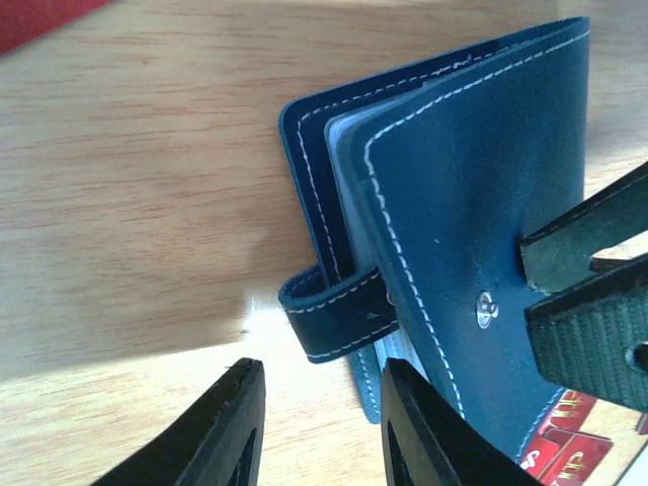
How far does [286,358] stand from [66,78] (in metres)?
0.09

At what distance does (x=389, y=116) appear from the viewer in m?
0.07

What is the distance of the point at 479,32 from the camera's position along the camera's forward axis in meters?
0.10

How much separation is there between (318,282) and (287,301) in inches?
0.56

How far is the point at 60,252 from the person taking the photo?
3.36 inches

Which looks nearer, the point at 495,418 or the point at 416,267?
the point at 416,267

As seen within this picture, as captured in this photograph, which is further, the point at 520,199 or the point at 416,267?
the point at 520,199

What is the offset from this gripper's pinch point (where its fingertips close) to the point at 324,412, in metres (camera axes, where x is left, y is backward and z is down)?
(-0.001, -0.031, 0.021)

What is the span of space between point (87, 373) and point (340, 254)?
0.227 ft

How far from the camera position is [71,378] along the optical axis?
0.10 meters

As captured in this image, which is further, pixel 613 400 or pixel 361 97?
pixel 361 97

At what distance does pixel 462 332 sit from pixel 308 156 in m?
0.05

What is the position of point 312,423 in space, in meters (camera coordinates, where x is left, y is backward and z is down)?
(0.003, -0.126, 0.059)

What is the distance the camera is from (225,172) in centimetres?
9.0

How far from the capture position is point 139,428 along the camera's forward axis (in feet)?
0.35

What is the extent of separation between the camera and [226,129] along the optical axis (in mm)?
87

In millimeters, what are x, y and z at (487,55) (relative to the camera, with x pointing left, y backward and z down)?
(-41, -96, -45)

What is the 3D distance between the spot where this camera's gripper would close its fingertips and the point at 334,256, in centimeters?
3.0

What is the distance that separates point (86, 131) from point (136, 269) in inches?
1.25

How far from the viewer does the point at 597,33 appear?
0.11 m

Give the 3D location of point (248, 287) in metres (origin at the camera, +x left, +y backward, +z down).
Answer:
(0.019, -0.102, 0.012)

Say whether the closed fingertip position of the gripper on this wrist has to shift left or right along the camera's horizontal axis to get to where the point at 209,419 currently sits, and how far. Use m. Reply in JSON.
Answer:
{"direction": "left", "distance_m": 0.019}

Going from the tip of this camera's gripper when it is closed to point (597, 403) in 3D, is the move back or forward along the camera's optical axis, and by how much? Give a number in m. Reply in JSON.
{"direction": "forward", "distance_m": 0.080}

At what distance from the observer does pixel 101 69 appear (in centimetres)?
7.6

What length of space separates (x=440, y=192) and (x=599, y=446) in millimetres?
193
